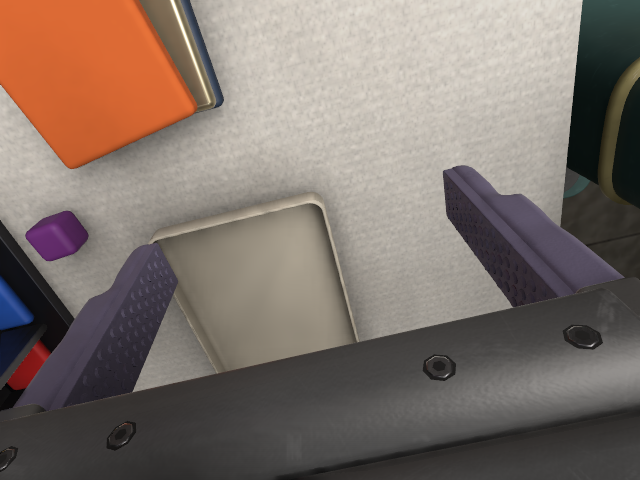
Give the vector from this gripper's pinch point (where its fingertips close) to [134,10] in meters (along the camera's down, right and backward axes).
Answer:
(-0.133, -0.104, -0.081)

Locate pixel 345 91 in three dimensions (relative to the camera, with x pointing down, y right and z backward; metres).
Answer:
(-0.117, 0.020, -0.308)

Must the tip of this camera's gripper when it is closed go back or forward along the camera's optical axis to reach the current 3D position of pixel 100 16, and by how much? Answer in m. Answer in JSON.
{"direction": "forward", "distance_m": 0.080}

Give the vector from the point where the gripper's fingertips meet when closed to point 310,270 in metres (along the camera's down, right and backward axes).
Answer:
(0.035, -0.003, -0.238)

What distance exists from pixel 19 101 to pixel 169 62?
0.331ft

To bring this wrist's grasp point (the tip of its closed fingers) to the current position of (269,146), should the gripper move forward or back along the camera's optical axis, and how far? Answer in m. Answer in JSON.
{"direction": "forward", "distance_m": 0.174}

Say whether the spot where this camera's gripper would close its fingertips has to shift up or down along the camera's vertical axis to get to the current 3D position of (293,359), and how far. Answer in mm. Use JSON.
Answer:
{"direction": "down", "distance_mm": 25}

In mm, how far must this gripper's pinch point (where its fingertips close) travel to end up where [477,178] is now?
65

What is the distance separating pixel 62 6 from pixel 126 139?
81 millimetres

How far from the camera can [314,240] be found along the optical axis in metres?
0.37

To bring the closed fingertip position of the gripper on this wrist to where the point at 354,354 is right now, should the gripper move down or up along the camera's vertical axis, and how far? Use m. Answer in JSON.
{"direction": "down", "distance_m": 0.023}

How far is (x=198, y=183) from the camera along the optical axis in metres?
0.34

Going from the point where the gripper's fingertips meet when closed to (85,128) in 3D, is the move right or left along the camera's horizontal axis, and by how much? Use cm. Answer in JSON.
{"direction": "left", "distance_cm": 15.2}

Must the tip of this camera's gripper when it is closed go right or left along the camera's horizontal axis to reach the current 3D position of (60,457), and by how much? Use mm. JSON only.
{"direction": "left", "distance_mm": 34}

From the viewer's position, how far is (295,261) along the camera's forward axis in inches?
15.09

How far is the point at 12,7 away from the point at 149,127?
94 mm

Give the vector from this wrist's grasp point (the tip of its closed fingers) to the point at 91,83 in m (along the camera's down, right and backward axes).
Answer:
(-0.096, -0.140, -0.099)

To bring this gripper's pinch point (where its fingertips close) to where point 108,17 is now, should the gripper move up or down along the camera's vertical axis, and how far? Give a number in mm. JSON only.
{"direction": "up", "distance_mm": 128}

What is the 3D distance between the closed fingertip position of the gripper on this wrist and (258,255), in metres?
0.23

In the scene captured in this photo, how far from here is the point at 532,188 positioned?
36.2 cm
